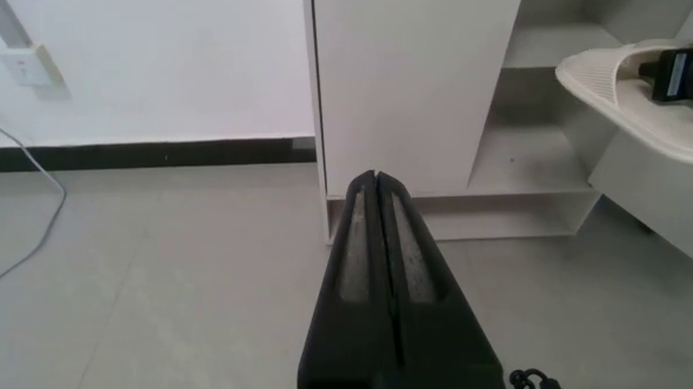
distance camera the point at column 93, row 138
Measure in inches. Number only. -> 33.5
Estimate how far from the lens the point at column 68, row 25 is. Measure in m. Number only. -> 0.698
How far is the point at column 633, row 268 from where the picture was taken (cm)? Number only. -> 72.7
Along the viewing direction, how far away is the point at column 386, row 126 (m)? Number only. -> 0.567
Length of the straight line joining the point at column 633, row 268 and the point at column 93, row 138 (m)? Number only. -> 1.150
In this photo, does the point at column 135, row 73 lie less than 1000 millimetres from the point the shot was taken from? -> Yep.
